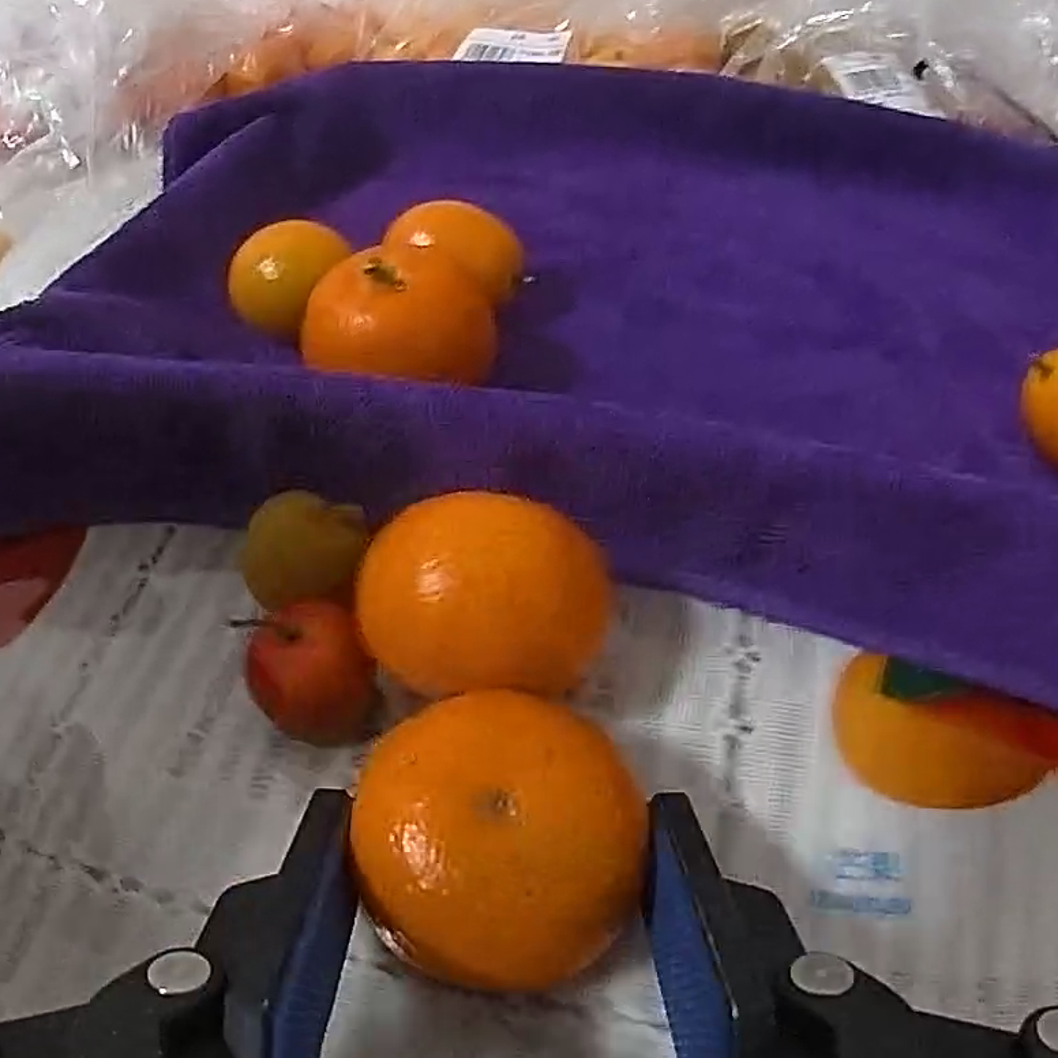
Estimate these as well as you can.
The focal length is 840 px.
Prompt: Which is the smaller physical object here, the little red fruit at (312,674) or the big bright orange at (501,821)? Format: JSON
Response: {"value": "little red fruit"}

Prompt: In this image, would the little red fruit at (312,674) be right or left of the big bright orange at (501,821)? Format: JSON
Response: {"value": "left"}

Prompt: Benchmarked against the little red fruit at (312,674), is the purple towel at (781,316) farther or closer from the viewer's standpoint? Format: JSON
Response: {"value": "farther"}

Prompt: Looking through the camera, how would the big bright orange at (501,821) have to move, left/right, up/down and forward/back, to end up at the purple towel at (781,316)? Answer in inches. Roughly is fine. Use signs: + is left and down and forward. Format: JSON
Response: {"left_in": -3, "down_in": -4, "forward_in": 4}

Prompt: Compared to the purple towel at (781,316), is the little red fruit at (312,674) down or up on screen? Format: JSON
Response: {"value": "down"}

